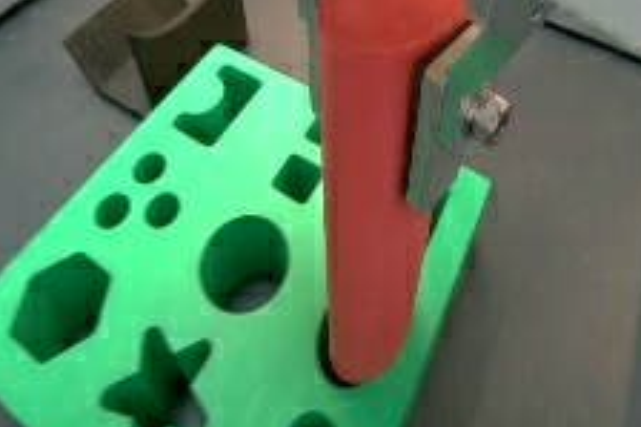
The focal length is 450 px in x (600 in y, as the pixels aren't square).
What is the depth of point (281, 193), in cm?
30.9
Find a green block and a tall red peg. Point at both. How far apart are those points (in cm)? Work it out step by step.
Green block: at (207, 316), depth: about 24.6 cm
Tall red peg: at (376, 144), depth: about 12.8 cm
Offset in the image plane: about 10.2 cm
Depth offset = 24.6 - 12.8 = 11.8 cm
Distance = sqrt(offset in the image plane^2 + depth offset^2) = sqrt(10.2^2 + 11.8^2) = 15.6 cm
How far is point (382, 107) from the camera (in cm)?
12.0
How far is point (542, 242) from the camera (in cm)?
33.3
